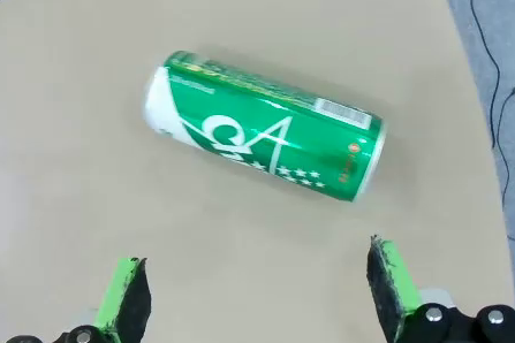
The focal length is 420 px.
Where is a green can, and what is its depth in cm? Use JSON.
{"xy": [265, 142], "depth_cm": 21.5}
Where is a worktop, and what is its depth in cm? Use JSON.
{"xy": [47, 208], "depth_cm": 32.8}
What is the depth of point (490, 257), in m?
0.254
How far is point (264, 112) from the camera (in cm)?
21.4
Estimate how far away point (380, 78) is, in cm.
25.3
